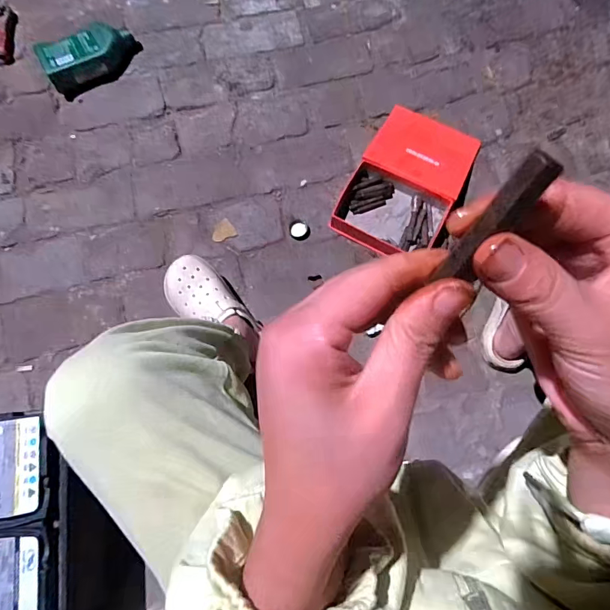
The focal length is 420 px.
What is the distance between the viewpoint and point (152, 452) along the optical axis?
0.332 m

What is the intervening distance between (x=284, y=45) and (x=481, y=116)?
19.77 inches

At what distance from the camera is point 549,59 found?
1.009m

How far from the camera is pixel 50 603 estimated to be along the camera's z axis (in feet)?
1.857

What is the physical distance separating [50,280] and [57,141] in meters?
0.357

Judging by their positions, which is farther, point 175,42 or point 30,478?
point 175,42

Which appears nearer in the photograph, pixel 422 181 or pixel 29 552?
pixel 29 552

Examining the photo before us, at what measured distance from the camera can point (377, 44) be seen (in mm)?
1024

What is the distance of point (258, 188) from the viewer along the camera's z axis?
92.4cm

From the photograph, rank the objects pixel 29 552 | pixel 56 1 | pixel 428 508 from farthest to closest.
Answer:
1. pixel 56 1
2. pixel 29 552
3. pixel 428 508

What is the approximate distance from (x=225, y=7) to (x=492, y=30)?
26.12 inches

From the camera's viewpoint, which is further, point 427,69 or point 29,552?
point 427,69

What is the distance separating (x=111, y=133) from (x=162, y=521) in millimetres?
922

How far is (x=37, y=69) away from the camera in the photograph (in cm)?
105.3

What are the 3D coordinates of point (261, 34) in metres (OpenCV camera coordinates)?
(-0.107, -0.667, 1.044)

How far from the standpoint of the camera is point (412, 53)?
40.17 inches

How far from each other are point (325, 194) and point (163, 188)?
0.356 m

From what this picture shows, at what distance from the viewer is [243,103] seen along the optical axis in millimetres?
984

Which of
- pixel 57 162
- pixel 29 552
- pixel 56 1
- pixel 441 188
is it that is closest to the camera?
pixel 29 552

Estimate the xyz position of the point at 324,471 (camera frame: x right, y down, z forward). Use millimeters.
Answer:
(7, 59, 152)

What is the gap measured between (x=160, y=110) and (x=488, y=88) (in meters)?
0.766

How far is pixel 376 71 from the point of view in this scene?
100.5 centimetres

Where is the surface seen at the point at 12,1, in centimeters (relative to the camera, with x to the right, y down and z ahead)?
(-74.3, -77.2, 107.8)
